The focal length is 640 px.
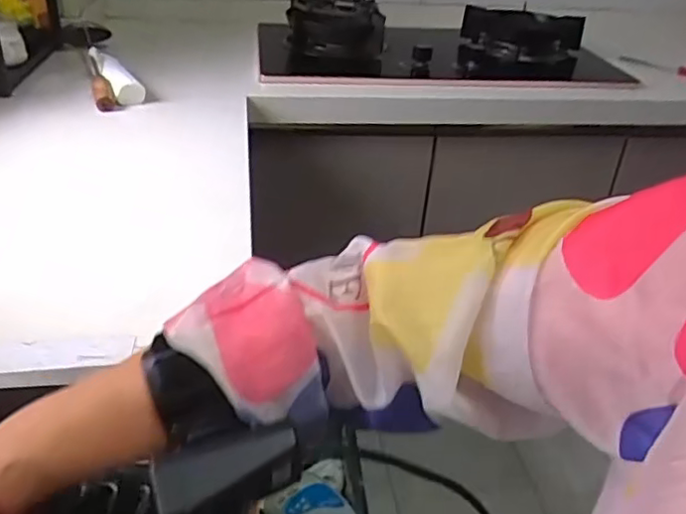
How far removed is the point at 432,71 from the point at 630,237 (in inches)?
41.71

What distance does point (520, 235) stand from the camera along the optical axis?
284 millimetres

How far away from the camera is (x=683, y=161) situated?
1.303 meters

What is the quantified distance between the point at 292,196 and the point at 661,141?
2.436 ft

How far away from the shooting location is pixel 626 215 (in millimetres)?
255

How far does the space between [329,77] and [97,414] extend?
95.0 cm

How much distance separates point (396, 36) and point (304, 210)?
0.561 m

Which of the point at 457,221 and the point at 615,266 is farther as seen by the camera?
the point at 457,221

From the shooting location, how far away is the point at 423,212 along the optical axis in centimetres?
127.9

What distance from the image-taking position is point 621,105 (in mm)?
1206

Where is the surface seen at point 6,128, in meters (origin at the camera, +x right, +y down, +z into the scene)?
(-0.505, -0.193, 0.947)

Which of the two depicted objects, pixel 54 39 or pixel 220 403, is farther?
pixel 54 39

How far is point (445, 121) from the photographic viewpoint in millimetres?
1166

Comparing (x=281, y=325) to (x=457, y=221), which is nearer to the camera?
(x=281, y=325)

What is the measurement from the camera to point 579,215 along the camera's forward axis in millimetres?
278

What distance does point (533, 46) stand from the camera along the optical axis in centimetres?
135.6

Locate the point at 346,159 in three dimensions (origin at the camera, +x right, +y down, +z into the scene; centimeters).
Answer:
(0.7, -18.2, 118.2)

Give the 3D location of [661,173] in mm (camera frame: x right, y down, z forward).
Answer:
(653, -172, 1309)

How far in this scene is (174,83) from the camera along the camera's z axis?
1079 mm

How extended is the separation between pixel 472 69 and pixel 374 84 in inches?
9.40

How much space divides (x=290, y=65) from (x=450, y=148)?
0.349 metres

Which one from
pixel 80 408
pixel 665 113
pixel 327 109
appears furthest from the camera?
pixel 665 113

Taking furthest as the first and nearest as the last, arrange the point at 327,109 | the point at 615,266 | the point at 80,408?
the point at 327,109, the point at 80,408, the point at 615,266
